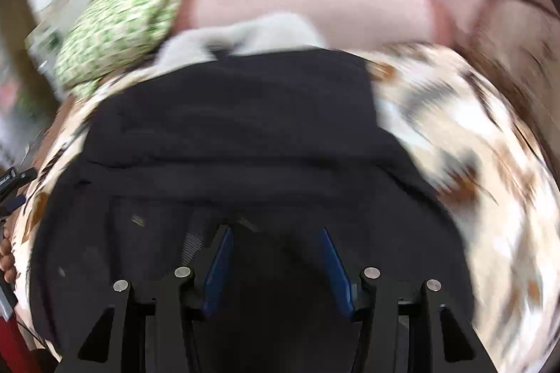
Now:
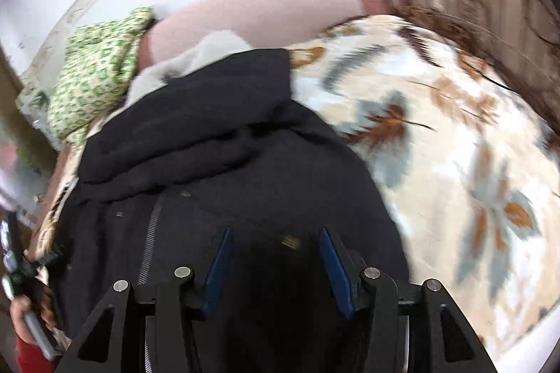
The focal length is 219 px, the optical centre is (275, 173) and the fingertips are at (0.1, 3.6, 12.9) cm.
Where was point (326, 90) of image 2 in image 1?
[408, 125]
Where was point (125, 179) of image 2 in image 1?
[152, 176]
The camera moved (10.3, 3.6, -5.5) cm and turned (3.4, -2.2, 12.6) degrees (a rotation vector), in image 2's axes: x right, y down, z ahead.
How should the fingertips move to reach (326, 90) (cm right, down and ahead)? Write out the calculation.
Same point in image 1: (408, 125)
Lens distortion: too large to triangulate
Estimated depth ~ 31.2 cm
Right of the camera ~ 7.8 cm
Down from the camera ~ -12.6 cm
Offset = (right, down, depth) - fingertips = (7.8, -12.6, 31.2) - (0.1, 3.6, 12.9) = (7.7, -16.2, 18.3) cm
Would closing now pinch that exact spot? no
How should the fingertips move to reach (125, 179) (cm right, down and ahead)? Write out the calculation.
Same point in image 1: (152, 176)
Lens distortion: too large to triangulate
Estimated depth ~ 26.9 cm
Right of the camera ~ -22.3 cm
Down from the camera ~ 1.0 cm
Offset = (right, down, depth) - fingertips = (-22.3, 1.0, 26.9) - (0.1, 3.6, 12.9) = (-22.4, -2.6, 14.0) cm
Would closing now pinch that exact spot? no
